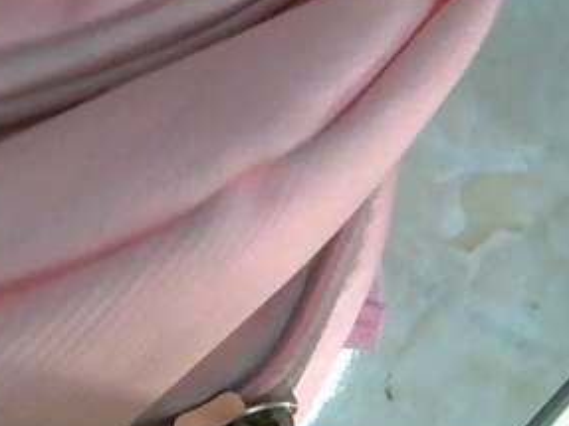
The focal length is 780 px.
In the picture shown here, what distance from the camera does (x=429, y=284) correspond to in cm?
28.6

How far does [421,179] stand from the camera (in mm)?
289

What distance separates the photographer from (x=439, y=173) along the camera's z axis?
11.51 inches

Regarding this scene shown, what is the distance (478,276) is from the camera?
11.65 inches

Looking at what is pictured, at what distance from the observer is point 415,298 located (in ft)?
0.927

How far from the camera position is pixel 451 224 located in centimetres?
29.3

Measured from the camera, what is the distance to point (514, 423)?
0.972ft

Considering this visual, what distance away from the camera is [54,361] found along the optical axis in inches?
2.83
